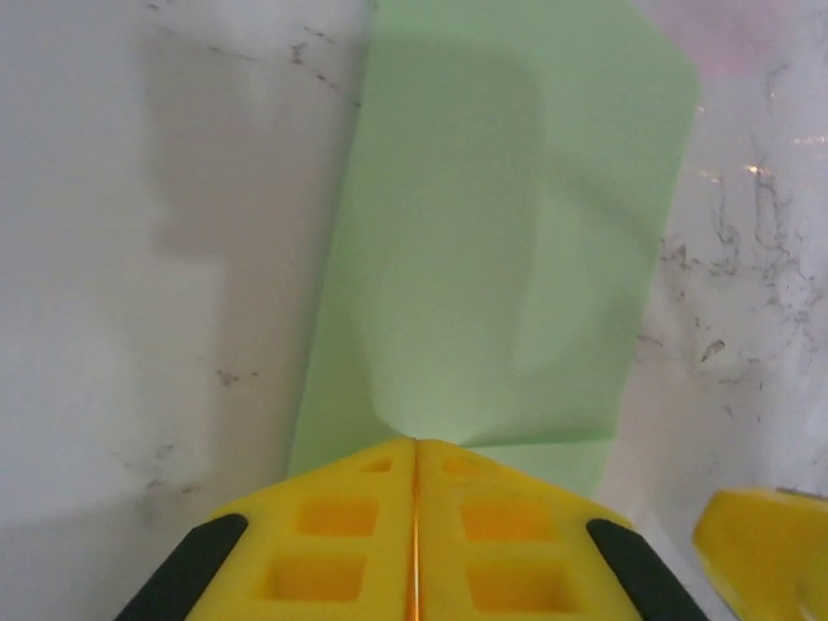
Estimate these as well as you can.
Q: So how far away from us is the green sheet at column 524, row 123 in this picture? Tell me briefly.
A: Looks like 10.5 centimetres.
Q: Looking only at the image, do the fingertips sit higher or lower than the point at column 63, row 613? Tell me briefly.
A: The fingertips are higher in the image.
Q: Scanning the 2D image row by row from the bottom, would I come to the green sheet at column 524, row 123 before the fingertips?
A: No.
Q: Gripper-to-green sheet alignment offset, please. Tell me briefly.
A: You'd go 2.2 centimetres to the right and 5.5 centimetres up.
